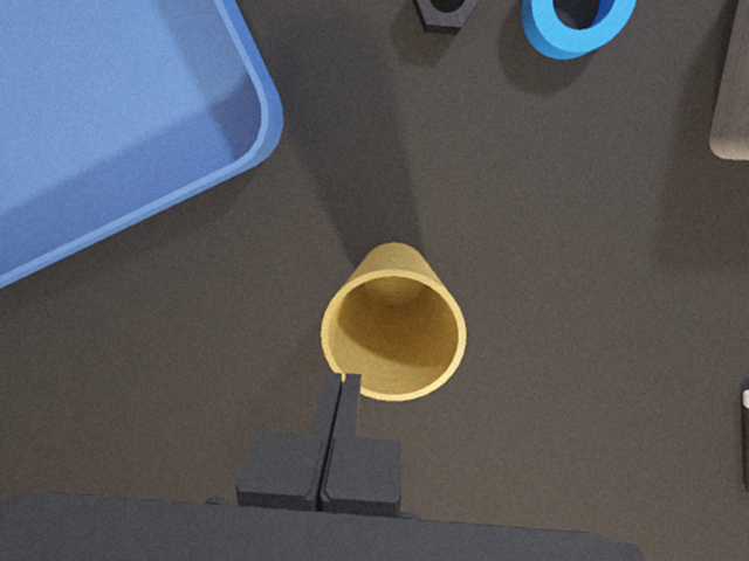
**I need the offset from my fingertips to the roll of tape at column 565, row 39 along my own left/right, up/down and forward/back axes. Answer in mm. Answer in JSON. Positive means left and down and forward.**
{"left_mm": -102, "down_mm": -122, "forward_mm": 148}

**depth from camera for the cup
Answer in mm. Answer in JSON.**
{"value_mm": 260}

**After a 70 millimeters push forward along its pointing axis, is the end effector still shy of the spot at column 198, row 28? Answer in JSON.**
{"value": true}

